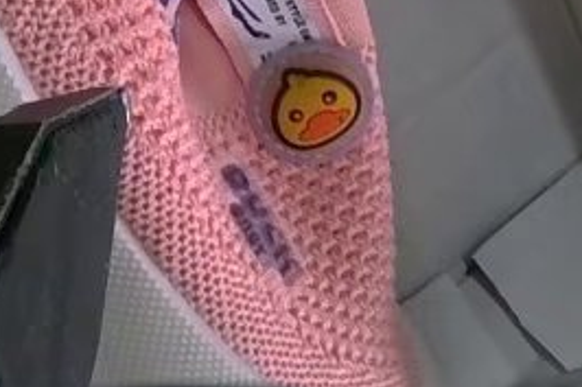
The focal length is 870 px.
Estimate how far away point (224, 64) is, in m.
0.147
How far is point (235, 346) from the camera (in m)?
0.133
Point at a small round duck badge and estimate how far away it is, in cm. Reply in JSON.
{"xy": [311, 92], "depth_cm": 15.1}
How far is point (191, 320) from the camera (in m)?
0.126
